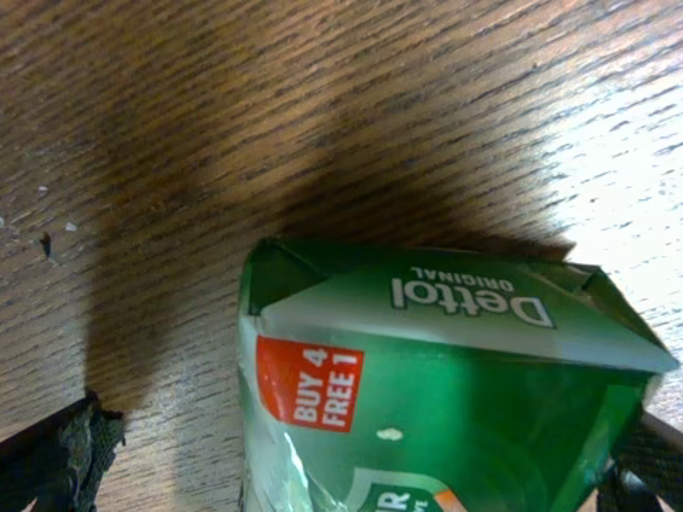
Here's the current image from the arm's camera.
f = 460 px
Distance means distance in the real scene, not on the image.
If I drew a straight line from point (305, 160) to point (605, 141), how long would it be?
1.8 in
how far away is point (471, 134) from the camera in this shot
2.7 in
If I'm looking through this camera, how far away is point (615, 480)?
3.1 in
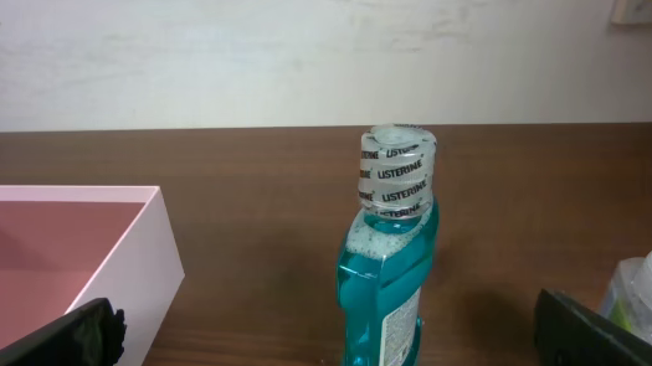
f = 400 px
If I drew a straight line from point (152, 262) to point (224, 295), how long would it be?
2.7 in
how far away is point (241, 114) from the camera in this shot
24.5 in
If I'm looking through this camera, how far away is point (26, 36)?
22.5 in
